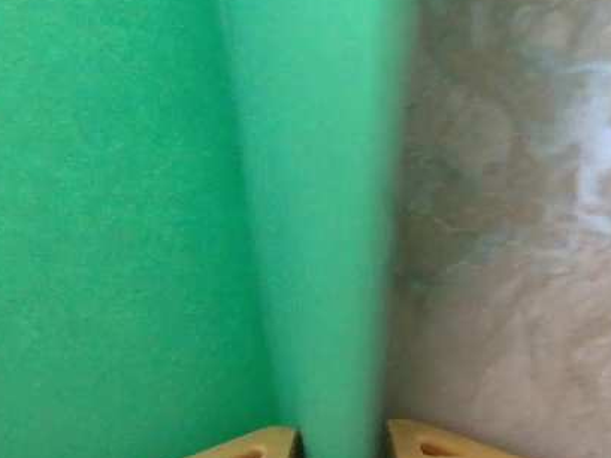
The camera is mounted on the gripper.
- How far does the point at (203, 382) lie from the point of view of this shot?
a. 0.4in
b. 1.8in
c. 3.8in
d. 0.8in
- c
- camera to the point at (430, 285) distance pls
a. 1.9in
b. 3.3in
- b
- From the camera, how far is the point at (112, 379)?
a. 3.8in
b. 7.3in
- a
- What's the distance from my viewpoint to the point at (29, 102)?
a. 36.6in
b. 7.8in
c. 3.6in
d. 16.8in
- c
- How far away from the viewer does the point at (413, 188) sit?
a. 3.2in
b. 1.5in
c. 6.8in
d. 0.7in
- a
- Estimate depth: the point at (254, 306).
a. 5.9in
b. 3.9in
- b
- What's the z-distance of the point at (121, 257) from the camera?
a. 2.0in
b. 3.7in
c. 1.0in
d. 0.6in
- b
